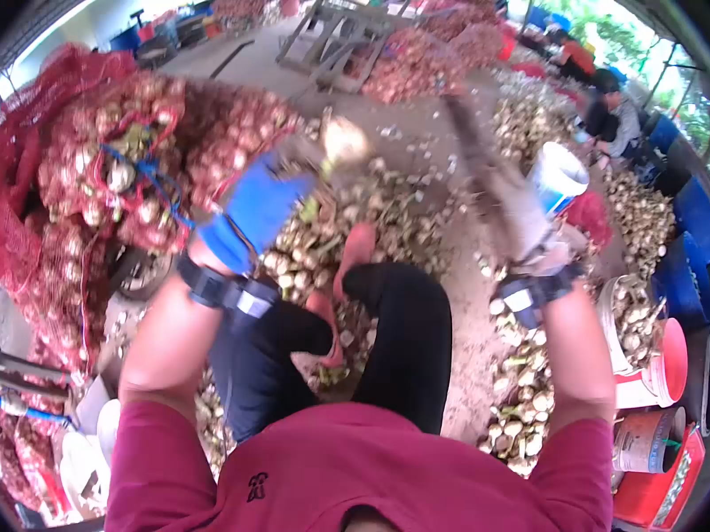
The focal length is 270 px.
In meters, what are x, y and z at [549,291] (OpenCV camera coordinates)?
(0.217, 0.026, 0.248)

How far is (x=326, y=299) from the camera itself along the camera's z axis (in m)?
0.810

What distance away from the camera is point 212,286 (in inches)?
8.92

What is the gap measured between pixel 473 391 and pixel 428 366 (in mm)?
412

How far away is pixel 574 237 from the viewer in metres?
0.598

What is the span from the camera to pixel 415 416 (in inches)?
17.10

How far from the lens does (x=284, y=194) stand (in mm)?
229

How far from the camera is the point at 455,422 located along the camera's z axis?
0.661 meters

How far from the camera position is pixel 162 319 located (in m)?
0.205

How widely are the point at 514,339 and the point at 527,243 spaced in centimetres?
63.5

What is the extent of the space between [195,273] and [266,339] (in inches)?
10.39

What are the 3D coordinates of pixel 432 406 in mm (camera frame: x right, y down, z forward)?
(141, 252, 429)

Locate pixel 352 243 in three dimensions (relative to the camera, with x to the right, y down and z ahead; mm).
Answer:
(-8, -63, 763)

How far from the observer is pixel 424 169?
106.8 cm

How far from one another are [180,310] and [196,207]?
0.462 m

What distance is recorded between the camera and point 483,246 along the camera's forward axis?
93.2 centimetres
